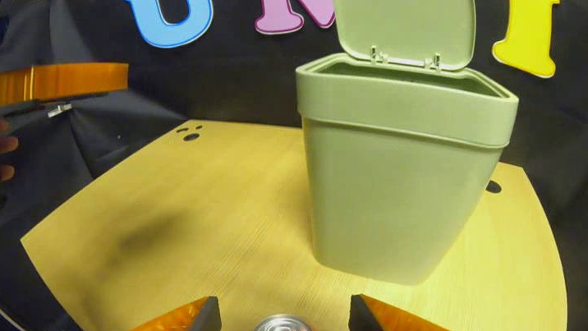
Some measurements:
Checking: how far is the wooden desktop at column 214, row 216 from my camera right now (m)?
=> I'd say 0.436 m.
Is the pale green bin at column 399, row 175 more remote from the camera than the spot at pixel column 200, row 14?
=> no
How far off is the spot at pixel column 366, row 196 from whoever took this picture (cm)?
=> Its depth is about 24.4 cm.
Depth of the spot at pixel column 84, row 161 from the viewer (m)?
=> The depth is 0.803 m.
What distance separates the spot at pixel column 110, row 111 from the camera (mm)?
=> Roughly 810 mm from the viewpoint.
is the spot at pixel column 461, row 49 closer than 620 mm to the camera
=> yes
